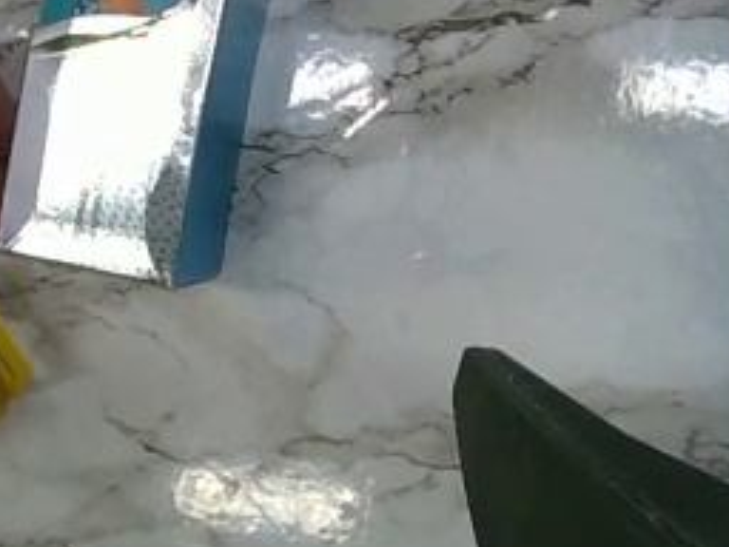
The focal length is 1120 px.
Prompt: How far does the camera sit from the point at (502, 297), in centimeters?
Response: Approx. 28.0 cm.

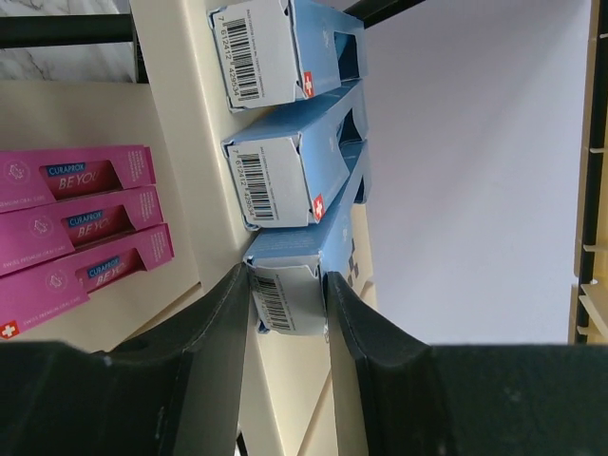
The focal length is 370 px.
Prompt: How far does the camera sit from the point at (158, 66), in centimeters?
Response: Approx. 13.2 cm.

